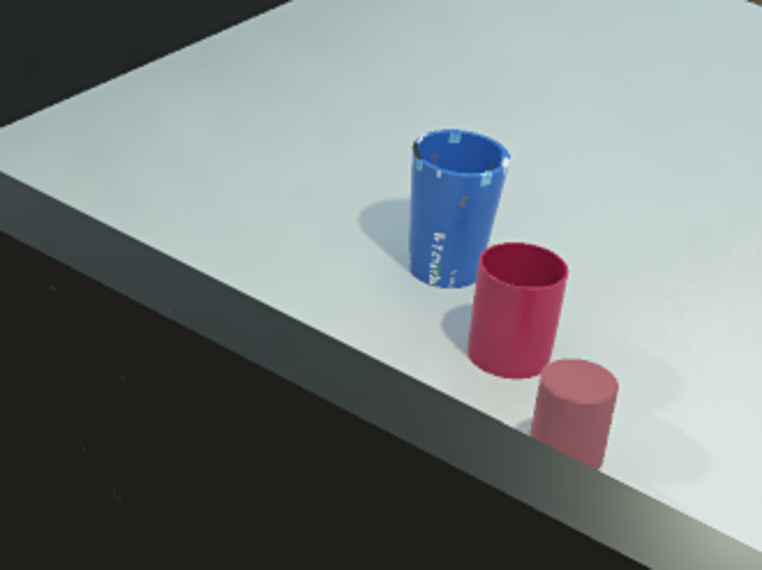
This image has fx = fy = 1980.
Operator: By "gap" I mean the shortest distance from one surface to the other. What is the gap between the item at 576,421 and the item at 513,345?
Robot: approximately 0.048 m
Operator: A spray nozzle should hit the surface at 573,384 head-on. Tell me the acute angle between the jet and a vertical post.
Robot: approximately 0°
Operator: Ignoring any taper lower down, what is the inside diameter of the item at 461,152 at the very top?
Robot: approximately 0.049 m
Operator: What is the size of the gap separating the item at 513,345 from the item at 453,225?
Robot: approximately 0.041 m
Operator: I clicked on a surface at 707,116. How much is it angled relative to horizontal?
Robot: approximately 0°
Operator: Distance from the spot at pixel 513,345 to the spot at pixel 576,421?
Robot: approximately 0.089 m
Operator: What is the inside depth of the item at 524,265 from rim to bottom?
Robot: approximately 0.056 m
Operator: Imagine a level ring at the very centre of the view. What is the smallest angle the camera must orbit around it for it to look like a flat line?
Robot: approximately 32°
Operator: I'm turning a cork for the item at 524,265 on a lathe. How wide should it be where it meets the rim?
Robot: approximately 0.045 m
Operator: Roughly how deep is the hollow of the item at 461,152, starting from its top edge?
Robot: approximately 0.074 m
